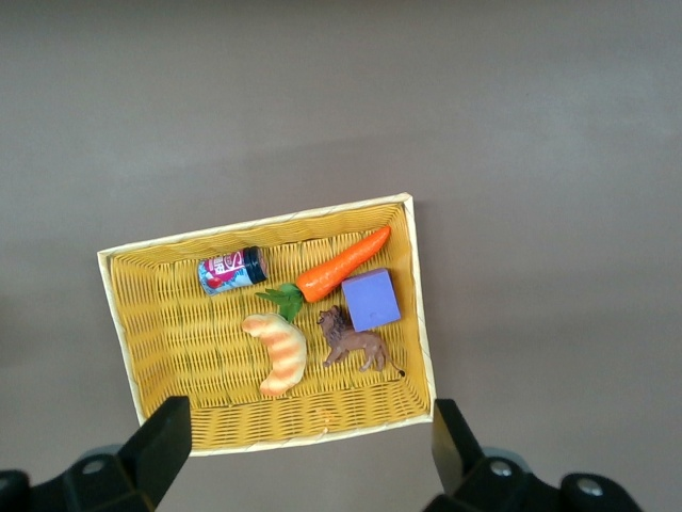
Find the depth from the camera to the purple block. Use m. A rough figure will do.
0.51
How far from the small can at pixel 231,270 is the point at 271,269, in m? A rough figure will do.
0.06
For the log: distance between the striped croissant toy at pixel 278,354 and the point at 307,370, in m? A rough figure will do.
0.06
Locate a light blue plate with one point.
No light blue plate in this image.
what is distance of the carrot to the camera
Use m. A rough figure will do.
0.53
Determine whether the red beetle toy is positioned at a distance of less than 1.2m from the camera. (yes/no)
No red beetle toy visible.
